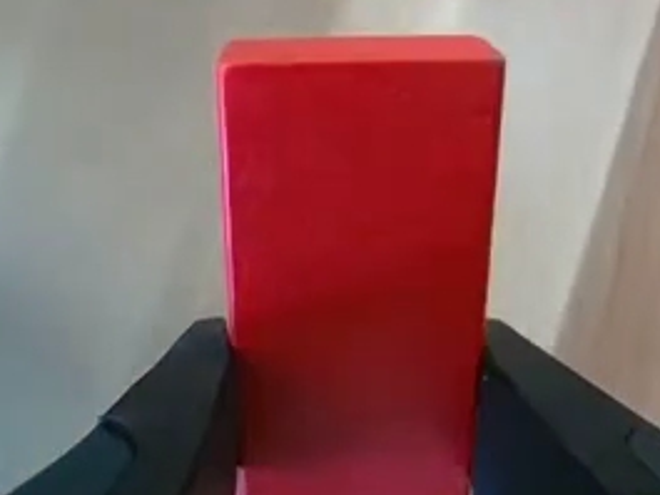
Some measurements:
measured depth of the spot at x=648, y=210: 18.6 cm
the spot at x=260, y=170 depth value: 8.3 cm
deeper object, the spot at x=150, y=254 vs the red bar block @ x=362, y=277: the spot at x=150, y=254
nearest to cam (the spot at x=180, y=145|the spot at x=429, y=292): the spot at x=429, y=292
